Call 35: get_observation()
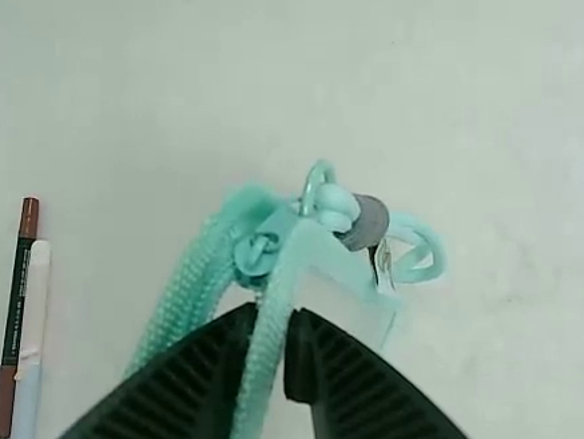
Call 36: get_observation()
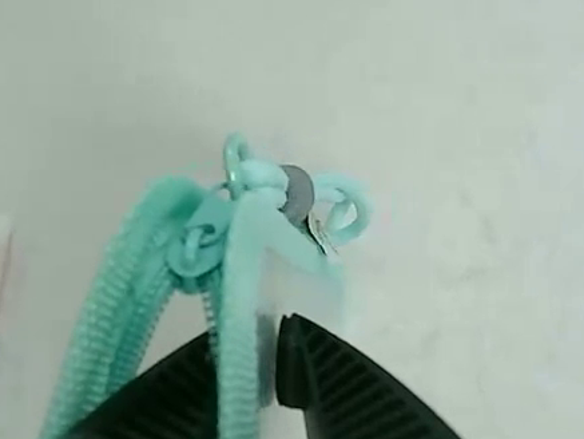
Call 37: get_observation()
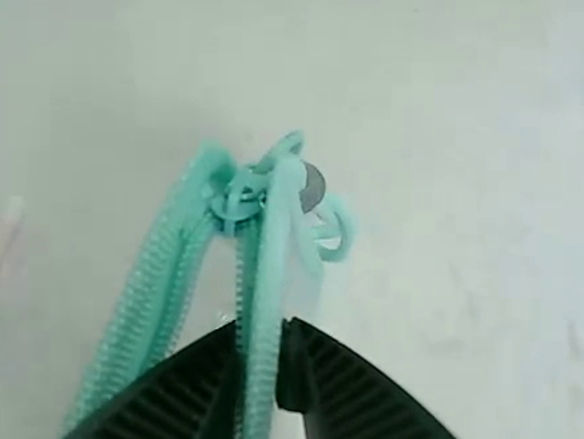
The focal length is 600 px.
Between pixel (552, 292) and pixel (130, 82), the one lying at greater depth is pixel (130, 82).
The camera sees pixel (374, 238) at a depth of 31.3 cm.
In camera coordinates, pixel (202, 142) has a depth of 33.6 cm.
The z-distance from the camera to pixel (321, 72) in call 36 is 29.2 cm.
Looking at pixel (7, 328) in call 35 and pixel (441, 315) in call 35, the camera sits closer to pixel (441, 315) in call 35.
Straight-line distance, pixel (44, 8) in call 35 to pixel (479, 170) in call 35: 26.8 cm.
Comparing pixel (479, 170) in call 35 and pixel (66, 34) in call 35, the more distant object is pixel (66, 34) in call 35.
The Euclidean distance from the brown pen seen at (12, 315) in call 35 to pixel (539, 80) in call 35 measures 30.3 cm.
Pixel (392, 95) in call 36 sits 28.5 cm from the camera.
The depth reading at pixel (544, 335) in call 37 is 29.5 cm.
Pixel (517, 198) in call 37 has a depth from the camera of 30.9 cm.
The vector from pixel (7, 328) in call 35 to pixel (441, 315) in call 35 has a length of 23.6 cm.
